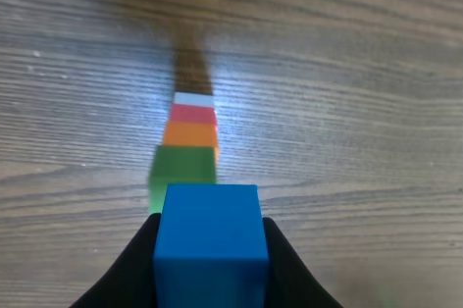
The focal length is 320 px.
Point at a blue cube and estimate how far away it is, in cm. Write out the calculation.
Pixel: (212, 262)
Opposite edges: (156, 246), (266, 246)
Size in pixels = 266 - 156 = 110 px
Physical size ≈ 2.5 cm
Distance = focal length · physical size / size in pixels = 320 · 2.5 / 110 = 7.3 cm
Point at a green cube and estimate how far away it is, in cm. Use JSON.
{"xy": [183, 165], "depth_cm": 13.1}
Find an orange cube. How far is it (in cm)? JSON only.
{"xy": [185, 134], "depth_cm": 15.0}
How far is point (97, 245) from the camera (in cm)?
26.1
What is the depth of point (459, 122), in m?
0.231
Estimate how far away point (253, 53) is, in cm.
20.2
